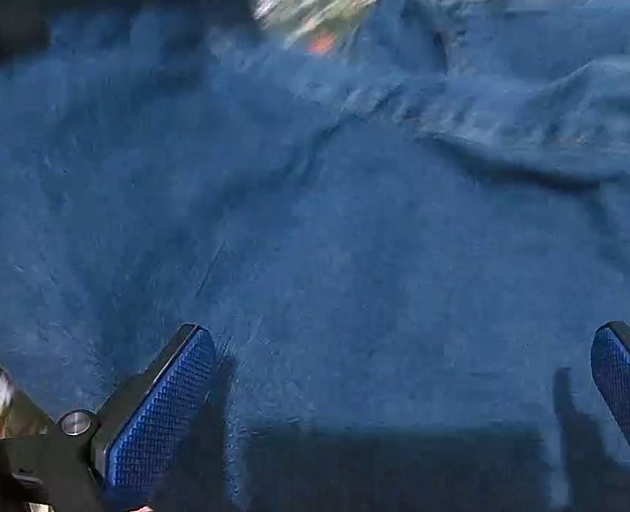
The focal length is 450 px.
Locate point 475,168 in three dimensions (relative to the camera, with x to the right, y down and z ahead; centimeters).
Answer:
(6.5, -3.5, 17.2)

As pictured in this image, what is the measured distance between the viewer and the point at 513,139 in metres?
0.17

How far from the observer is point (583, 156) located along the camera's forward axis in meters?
0.16

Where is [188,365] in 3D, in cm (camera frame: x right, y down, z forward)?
(-3.1, 2.7, 10.4)

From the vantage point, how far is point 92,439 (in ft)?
0.23

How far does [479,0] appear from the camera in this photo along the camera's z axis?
21.4 cm

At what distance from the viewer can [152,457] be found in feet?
0.27

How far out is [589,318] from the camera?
0.14 metres

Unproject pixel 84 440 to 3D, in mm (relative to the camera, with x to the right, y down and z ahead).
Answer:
(-44, 35, 71)

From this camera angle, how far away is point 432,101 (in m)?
0.19

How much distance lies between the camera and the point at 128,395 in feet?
0.28

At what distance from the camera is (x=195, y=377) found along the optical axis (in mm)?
107
